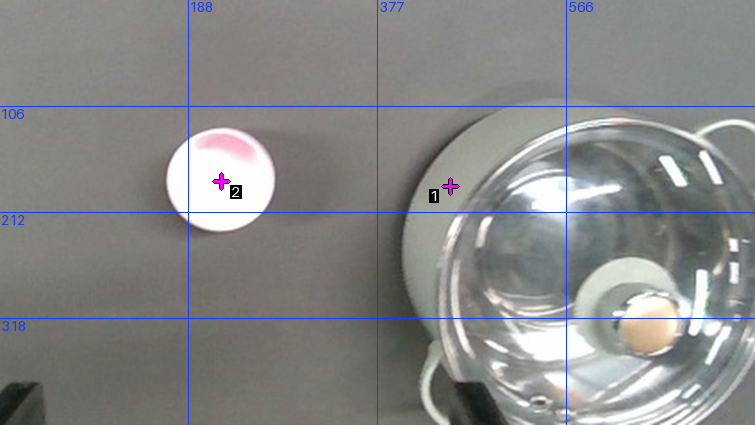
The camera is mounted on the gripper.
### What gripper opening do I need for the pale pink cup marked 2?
Approximately 8.0cm.

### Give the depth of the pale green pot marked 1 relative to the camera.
Approximately 51.2cm.

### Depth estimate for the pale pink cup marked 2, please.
Approximately 50.3cm.

